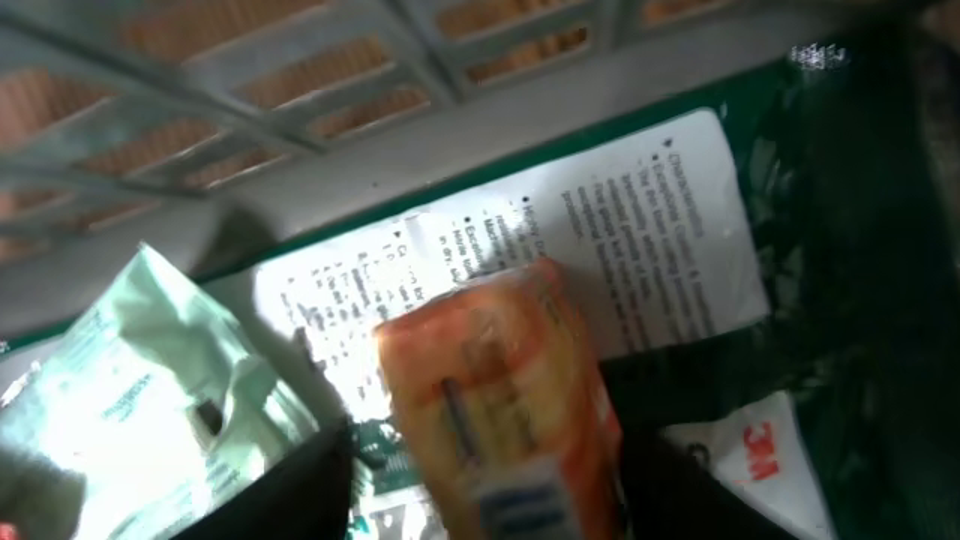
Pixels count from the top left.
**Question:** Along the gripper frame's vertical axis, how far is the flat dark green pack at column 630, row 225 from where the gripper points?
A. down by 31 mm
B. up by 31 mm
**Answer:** B

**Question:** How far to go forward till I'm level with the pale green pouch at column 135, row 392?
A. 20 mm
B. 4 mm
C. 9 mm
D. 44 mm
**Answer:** A

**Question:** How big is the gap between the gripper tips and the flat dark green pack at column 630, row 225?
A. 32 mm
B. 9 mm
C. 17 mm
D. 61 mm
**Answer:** D

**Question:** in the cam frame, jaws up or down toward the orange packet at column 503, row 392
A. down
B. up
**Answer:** B

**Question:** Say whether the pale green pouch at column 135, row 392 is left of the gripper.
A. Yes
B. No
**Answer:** A

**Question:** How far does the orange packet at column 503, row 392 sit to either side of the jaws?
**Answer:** right by 4 mm

